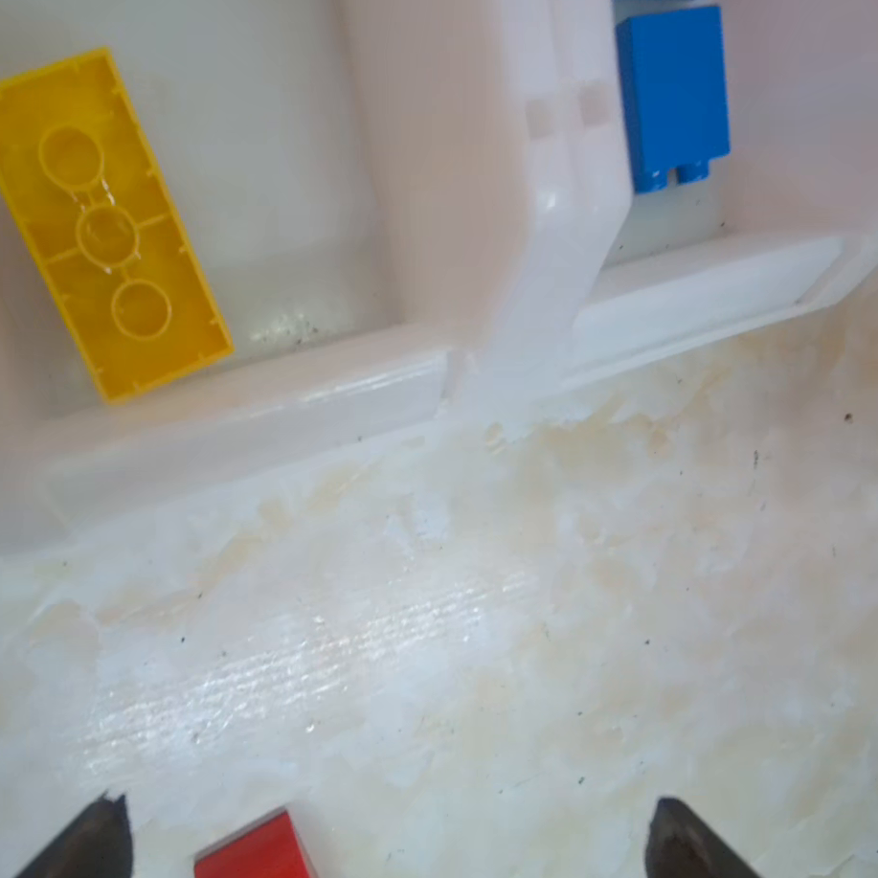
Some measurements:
Is the breadth of the yellow lego located at (53, 124) smaller than 0.05 metres?
A) Yes B) No
A
The yellow lego located at (53, 124) from the blue brick located at (672, 56), distance?
A) 0.163 metres B) 0.464 metres C) 0.275 metres
A
Distance from camera: which is greater, the yellow lego located at (53, 124) or the blue brick located at (672, 56)?
A) the yellow lego B) the blue brick
B
